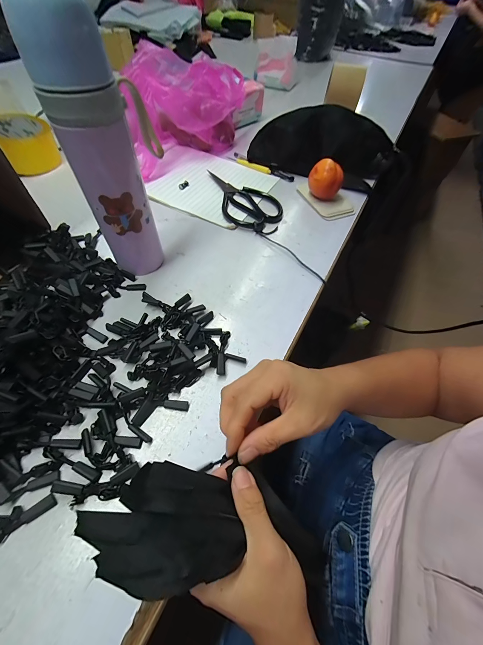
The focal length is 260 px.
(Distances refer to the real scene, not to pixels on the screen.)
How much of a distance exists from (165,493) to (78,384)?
0.166 metres

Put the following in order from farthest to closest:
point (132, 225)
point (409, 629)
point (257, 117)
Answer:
point (257, 117), point (132, 225), point (409, 629)

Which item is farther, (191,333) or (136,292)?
(136,292)

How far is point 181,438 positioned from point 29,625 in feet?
0.484

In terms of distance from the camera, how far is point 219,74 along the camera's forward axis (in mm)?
475

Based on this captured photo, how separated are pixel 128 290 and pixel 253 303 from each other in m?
0.165

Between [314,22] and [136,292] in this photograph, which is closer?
[136,292]

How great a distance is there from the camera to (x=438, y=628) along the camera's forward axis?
0.148m

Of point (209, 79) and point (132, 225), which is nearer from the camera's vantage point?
point (132, 225)

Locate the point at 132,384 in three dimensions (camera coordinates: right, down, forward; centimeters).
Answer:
(-11.5, 6.6, 27.4)

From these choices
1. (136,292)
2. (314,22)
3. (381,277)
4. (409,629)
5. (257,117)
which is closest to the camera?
(409,629)

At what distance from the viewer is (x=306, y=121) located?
0.473 metres

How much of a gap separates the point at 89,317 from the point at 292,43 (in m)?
0.936

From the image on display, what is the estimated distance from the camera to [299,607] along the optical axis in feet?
0.511

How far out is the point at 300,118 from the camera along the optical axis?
48.4 cm

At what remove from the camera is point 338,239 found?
1.367 feet

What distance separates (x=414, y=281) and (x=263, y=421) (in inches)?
78.79

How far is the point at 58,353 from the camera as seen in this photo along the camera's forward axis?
260 millimetres

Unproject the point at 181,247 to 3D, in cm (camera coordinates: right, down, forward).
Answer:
(-9.0, -11.3, 39.0)

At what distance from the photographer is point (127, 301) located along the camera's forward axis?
0.332 meters

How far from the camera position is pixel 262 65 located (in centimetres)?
76.2

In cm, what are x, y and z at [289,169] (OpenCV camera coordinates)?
(9.4, -30.0, 50.7)

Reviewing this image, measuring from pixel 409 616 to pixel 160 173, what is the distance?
63.2cm
